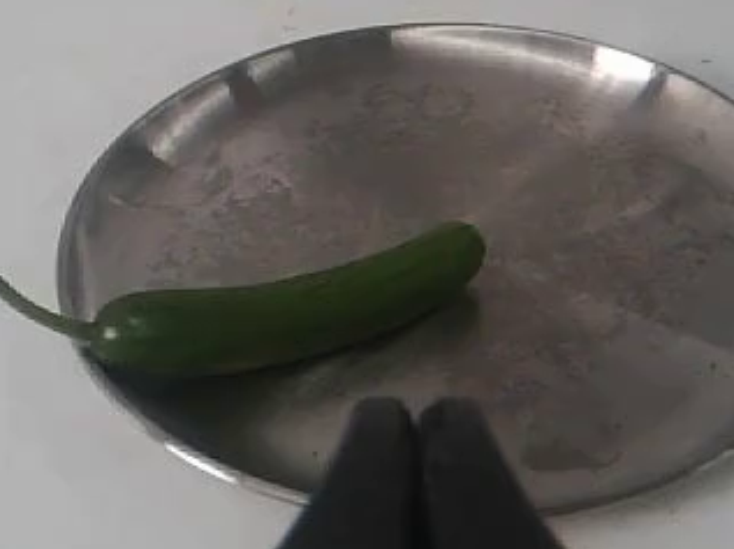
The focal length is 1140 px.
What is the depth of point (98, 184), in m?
0.41
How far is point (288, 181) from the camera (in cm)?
42.6
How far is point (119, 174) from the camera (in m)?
0.42
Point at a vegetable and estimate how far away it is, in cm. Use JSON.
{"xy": [292, 316], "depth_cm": 33.9}
